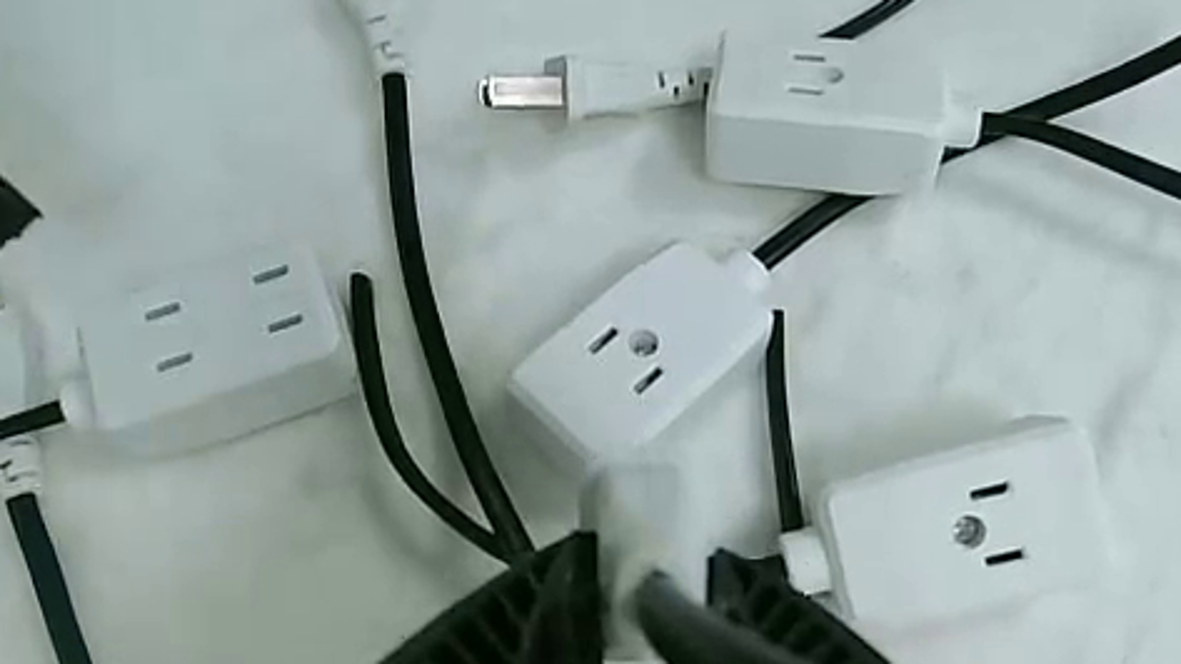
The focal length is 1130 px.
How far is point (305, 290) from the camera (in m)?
0.24
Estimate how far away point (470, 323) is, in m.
0.25
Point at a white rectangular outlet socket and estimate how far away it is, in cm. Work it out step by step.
Location: (225, 350)
Endpoints: (86, 392), (338, 312)
Span in the image = sqrt((338 - 86)^2 + (392 - 312)^2) = 264 px
Physical span ≈ 5.4 cm
Depth = focal length * physical span / span in the image = 1130 * 5.4 / 264 = 23.1 cm
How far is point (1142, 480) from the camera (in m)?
0.22
